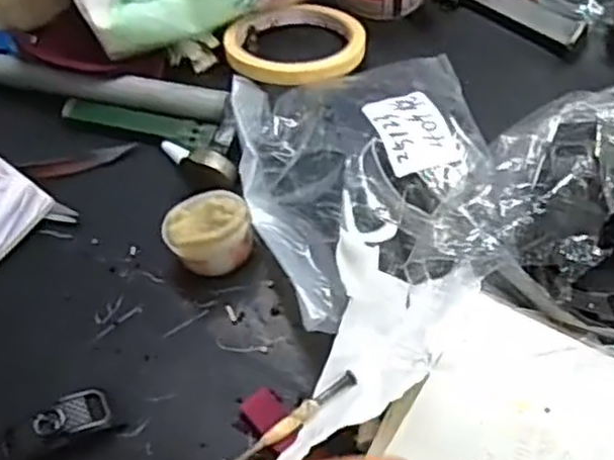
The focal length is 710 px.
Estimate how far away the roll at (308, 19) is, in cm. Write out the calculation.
Edge pixels: (226, 60), (366, 31)
Actual size: about 9.6 cm
Size in the image = sqrt((366 - 226)^2 + (60 - 31)^2) = 143 px
Distance = focal length * actual size / size in the image = 710 * 9.6 / 143 = 47.7 cm
